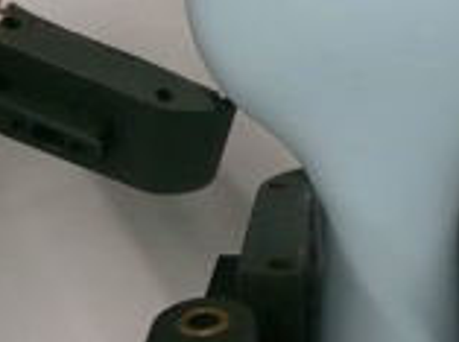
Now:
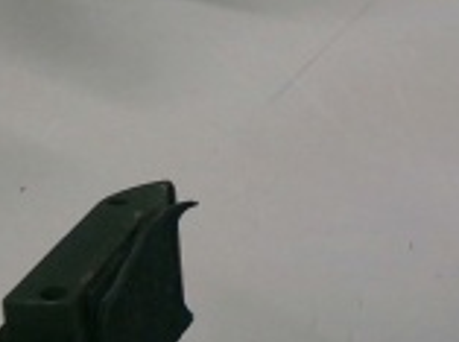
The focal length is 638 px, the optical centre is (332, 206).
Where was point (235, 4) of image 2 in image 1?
out of view
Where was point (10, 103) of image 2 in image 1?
hidden
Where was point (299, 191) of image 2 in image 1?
out of view
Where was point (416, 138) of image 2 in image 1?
out of view
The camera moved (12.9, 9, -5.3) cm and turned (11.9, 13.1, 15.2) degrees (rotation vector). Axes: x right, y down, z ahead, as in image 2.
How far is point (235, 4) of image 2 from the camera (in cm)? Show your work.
Same point in image 1: out of view, so can't triangulate
Depth ~ 28.5 cm
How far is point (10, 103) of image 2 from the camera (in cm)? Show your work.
Same point in image 1: hidden, so can't triangulate
Depth ~ 25.0 cm
